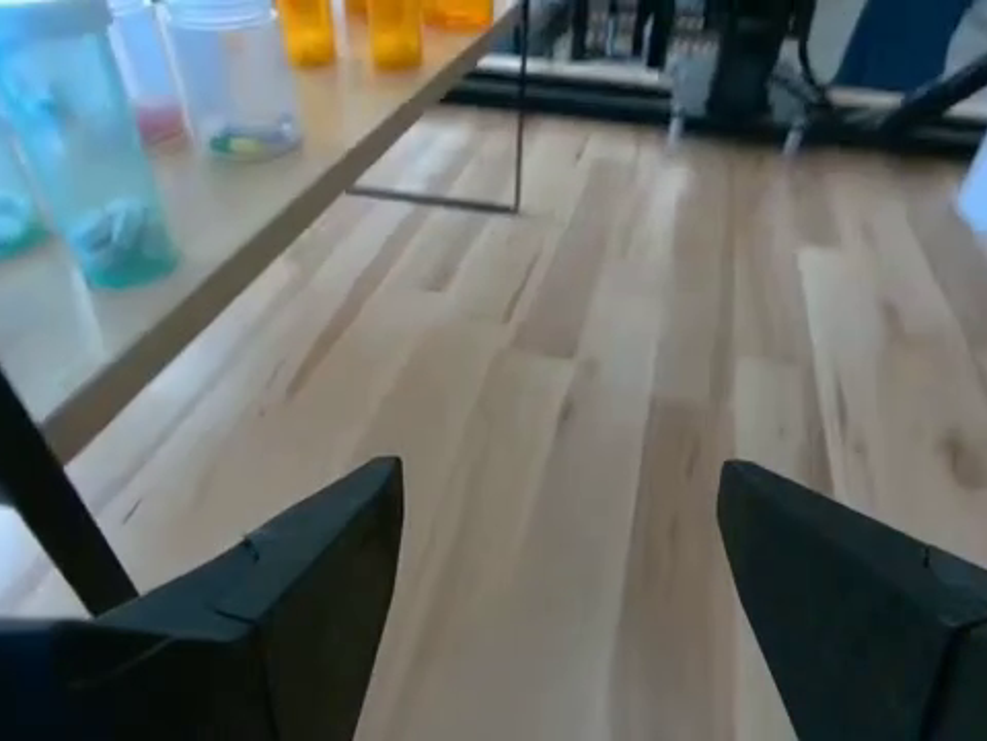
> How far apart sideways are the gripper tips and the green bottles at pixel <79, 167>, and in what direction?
left 10.4 cm
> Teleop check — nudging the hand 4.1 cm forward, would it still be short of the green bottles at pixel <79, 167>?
yes
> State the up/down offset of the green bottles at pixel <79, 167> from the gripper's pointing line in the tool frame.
up 4.9 cm
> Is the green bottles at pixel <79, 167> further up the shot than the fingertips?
yes
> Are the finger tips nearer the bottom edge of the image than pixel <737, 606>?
no
